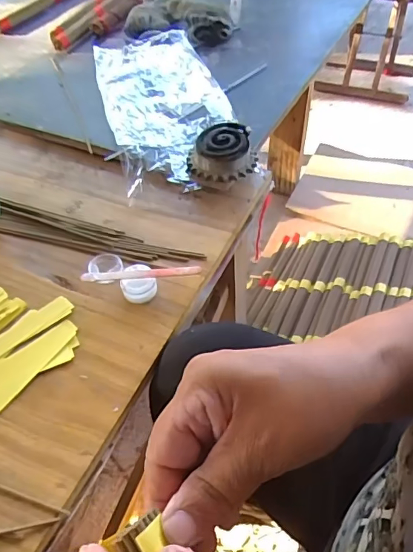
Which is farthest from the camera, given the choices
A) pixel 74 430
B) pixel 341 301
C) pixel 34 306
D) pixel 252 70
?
pixel 341 301

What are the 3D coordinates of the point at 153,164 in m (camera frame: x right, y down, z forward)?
(-0.069, -0.141, 0.612)

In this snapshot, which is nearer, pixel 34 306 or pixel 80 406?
pixel 80 406

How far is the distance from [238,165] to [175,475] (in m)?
0.448

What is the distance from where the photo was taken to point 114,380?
0.427m

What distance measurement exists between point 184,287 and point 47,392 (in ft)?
0.568

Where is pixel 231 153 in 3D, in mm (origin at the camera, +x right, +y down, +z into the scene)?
(30, -145, 568)

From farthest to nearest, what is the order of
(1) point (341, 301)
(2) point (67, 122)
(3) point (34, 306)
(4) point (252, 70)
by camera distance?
(1) point (341, 301) → (4) point (252, 70) → (2) point (67, 122) → (3) point (34, 306)

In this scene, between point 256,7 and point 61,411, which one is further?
point 256,7

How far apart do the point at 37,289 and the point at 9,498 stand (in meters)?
0.222

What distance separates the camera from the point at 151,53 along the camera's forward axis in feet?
2.505

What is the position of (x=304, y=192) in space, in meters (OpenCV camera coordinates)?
(0.249, -0.206, 1.183)

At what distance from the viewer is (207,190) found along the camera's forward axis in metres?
0.587

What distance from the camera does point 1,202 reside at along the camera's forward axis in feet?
1.941

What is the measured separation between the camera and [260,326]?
902mm

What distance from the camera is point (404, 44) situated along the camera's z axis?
1815 mm

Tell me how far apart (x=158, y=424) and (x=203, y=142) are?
0.456 metres

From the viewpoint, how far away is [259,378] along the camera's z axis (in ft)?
0.606

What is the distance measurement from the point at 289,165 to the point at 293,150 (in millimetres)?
39

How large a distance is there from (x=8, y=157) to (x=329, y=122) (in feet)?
3.572

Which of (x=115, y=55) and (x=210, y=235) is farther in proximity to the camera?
(x=115, y=55)

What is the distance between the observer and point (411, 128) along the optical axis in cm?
145.5

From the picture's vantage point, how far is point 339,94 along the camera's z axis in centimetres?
151.6
